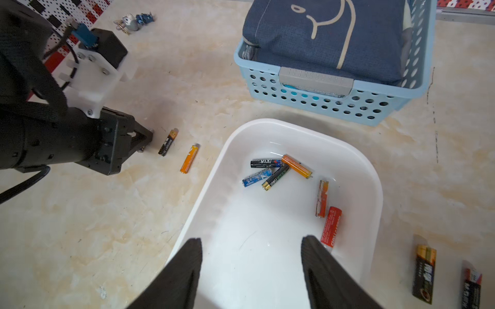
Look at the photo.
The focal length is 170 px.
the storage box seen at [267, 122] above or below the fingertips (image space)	Above
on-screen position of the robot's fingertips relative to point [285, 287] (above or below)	Above
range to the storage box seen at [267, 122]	20.8 cm
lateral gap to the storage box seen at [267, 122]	Right by 2.1 cm
